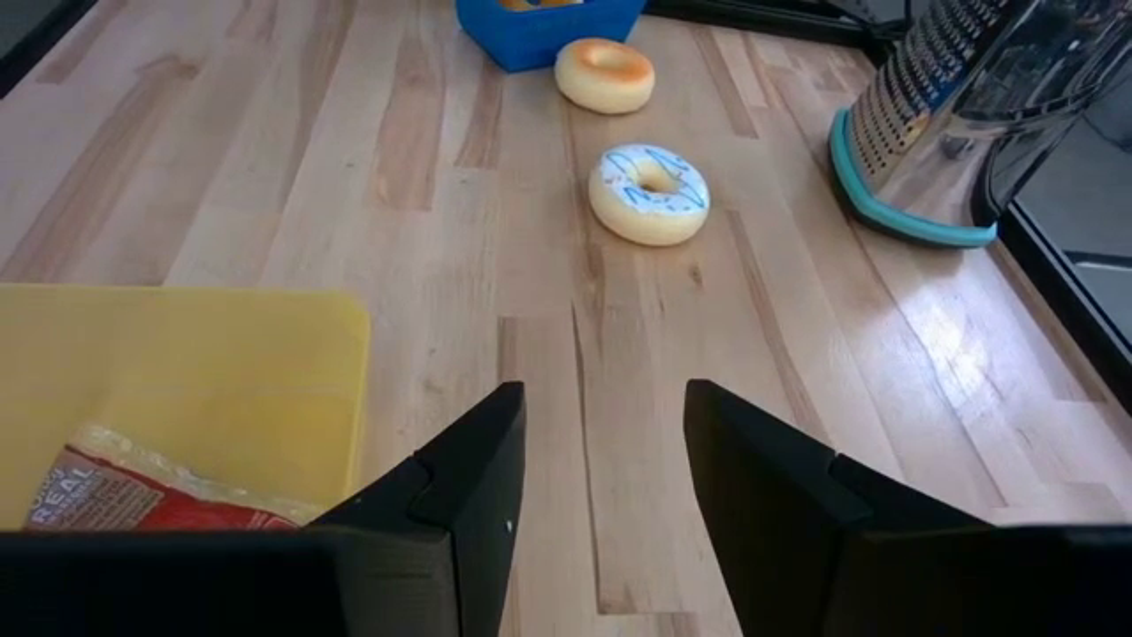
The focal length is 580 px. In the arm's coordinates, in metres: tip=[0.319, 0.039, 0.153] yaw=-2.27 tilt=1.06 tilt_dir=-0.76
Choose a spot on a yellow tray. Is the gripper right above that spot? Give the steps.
Yellow tray: pixel (218, 372)
Spot straight below the gripper: (539, 616)
Error right in the image ≈ -0.151 m
Error up in the image ≈ 0.090 m
Image right, in the arm's axes = (cos(yaw), sin(yaw)) = (cos(-2.27), sin(-2.27)) = (-0.644, -0.765)
Image up, in the arm's axes = (-sin(yaw), cos(yaw)) = (0.765, -0.644)
Move = error right * image right + error up * image up = -0.151 * (-0.644, -0.765) + 0.090 * (0.765, -0.644) = (0.166, 0.058) m
Goal = tip + move = (0.319, 0.039) + (0.166, 0.058) = (0.485, 0.097) m
Length of the move = sqrt(0.166^2 + 0.058^2) = 0.176 m
Lined up (within 0.02 m)? 0.176 >= 0.02, so no
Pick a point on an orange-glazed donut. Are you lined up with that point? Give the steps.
Orange-glazed donut: pixel (604, 73)
Spot straight below the gripper: (539, 616)
Error right in the image ≈ 0.036 m
Error up in the image ≈ 0.383 m
Image right, in the arm's axes = (cos(yaw), sin(yaw)) = (cos(-2.27), sin(-2.27)) = (-0.644, -0.765)
Image up, in the arm's axes = (-sin(yaw), cos(yaw)) = (0.765, -0.644)
Move = error right * image right + error up * image up = 0.036 * (-0.644, -0.765) + 0.383 * (0.765, -0.644) = (0.270, -0.274) m
Goal = tip + move = (0.319, 0.039) + (0.270, -0.274) = (0.589, -0.235) m
Length of the move = sqrt(0.270^2 + (-0.274)^2) = 0.385 m
Lined up (within 0.02 m)? 0.385 >= 0.02, so no
